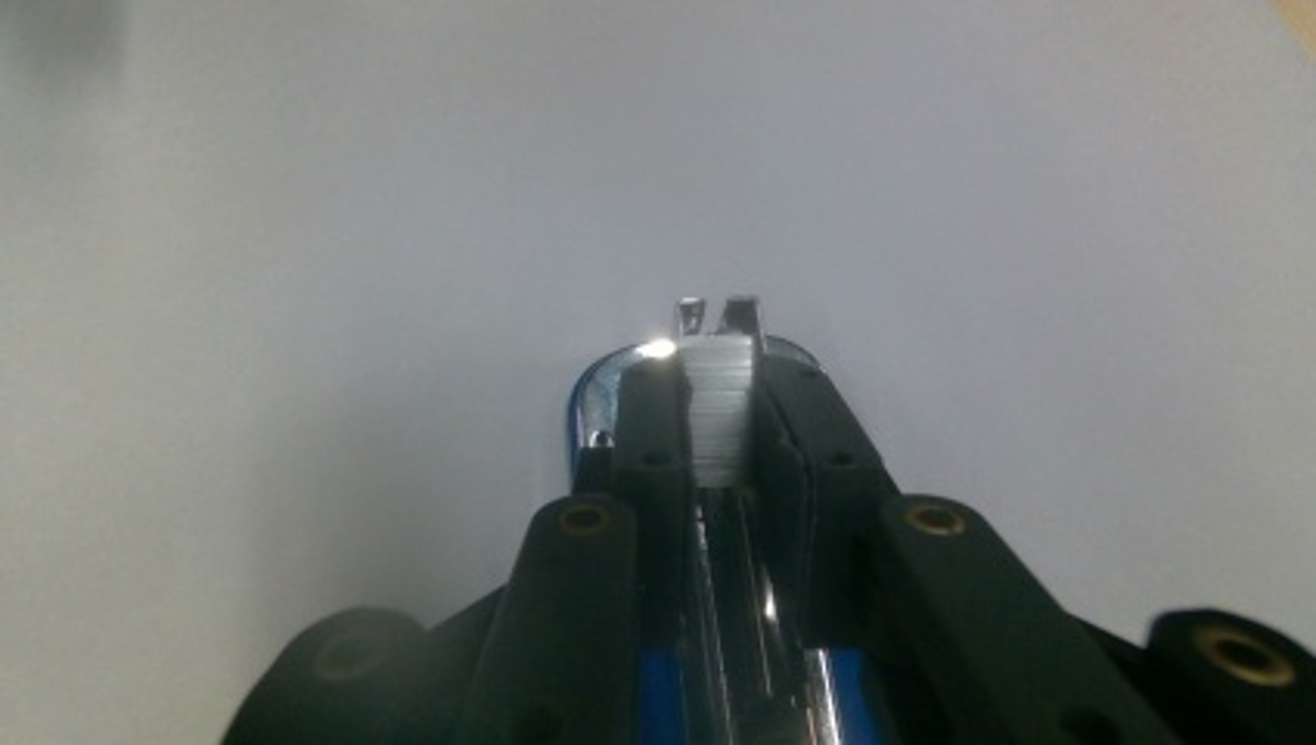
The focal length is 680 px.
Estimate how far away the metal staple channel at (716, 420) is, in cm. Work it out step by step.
Real size ≈ 2.1 cm
Opposite edges: (716, 336), (716, 485)
Apparent size = 485 - 336 = 149 px
Depth = focal length · real size / apparent size = 680 · 2.1 / 149 = 9.6 cm
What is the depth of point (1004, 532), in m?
0.144
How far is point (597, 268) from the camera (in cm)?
16.7
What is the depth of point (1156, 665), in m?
0.057
